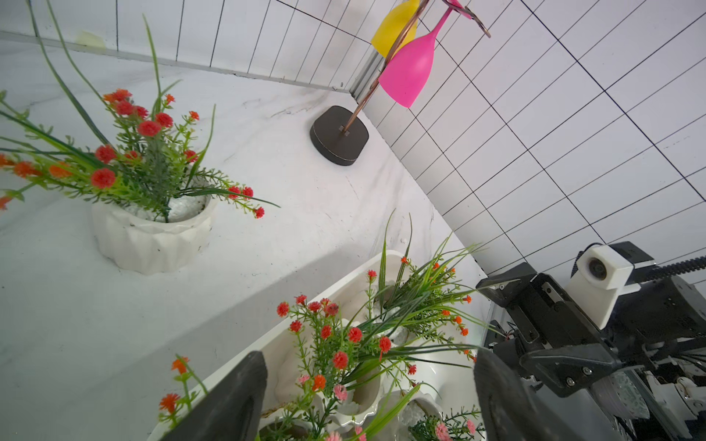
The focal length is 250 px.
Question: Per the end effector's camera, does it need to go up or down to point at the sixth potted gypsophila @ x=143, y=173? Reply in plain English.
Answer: In the wrist camera image, pointing straight at the sixth potted gypsophila @ x=143, y=173 requires the gripper to move up.

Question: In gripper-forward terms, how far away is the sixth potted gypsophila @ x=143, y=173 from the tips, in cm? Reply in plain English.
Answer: The approach depth from the fingertips to the sixth potted gypsophila @ x=143, y=173 is about 9.8 cm.

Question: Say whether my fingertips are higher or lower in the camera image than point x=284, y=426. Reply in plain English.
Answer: The fingertips are higher in the camera image.

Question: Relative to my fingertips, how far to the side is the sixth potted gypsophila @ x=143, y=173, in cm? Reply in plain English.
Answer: The TCP must translate sideways to align with the sixth potted gypsophila @ x=143, y=173, by 14.7 cm left.

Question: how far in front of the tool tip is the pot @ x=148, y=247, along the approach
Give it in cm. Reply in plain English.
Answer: Ignoring sideways offset, the pot @ x=148, y=247 is ahead of the fingertips along the approach axis by 11.7 cm.

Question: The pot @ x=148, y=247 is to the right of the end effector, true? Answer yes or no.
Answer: no

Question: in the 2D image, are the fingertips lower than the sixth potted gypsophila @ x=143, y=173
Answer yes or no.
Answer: Yes.

